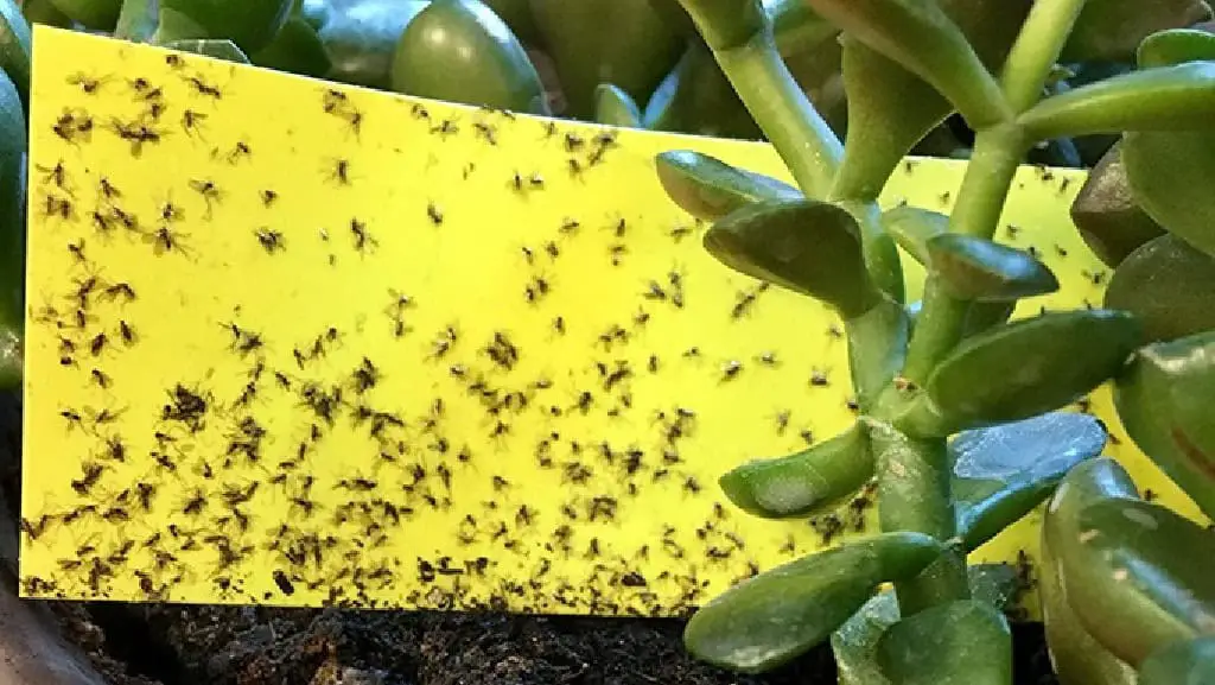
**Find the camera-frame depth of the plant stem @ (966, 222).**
23.5 cm

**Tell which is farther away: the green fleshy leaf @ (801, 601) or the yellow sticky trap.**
the yellow sticky trap

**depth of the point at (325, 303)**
30.2 cm

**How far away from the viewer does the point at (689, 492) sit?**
30.8 cm

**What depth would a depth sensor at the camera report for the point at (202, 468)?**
29.6 cm

